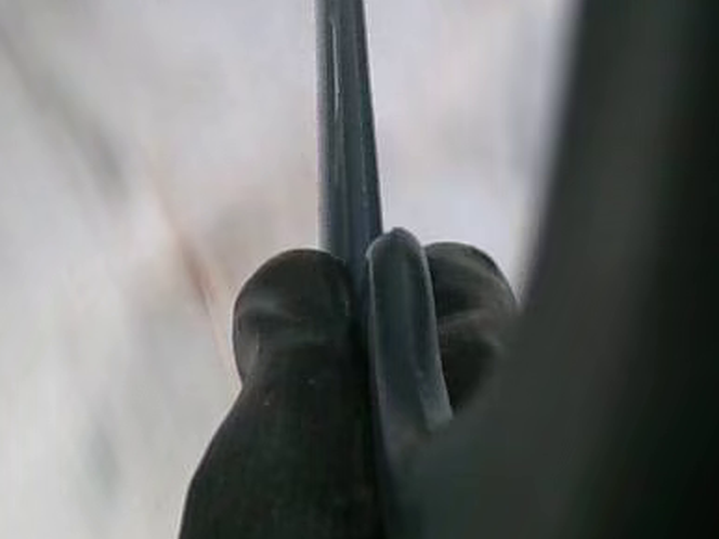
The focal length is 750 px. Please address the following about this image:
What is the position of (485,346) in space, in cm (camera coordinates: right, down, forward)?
(1.4, 0.8, 8.5)

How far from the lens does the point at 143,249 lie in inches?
30.84

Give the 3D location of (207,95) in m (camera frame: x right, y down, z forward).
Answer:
(-0.166, -0.190, 0.806)

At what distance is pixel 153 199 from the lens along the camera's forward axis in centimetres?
79.2

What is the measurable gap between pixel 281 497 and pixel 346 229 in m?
0.06

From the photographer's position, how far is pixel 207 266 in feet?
2.52

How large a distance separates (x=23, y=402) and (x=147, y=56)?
0.40m

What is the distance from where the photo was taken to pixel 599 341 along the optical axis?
0.07 m

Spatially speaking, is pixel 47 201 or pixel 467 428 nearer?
pixel 467 428

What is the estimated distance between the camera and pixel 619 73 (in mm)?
74

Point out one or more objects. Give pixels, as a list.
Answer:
- dark grey-blue hanger (350,134)

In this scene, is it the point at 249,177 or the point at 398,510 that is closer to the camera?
the point at 398,510

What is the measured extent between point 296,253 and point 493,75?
0.71 metres

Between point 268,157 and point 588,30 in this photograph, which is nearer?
point 588,30

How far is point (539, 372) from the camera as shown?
0.07m

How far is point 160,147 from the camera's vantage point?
2.636 feet

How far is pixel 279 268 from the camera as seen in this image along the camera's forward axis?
94mm
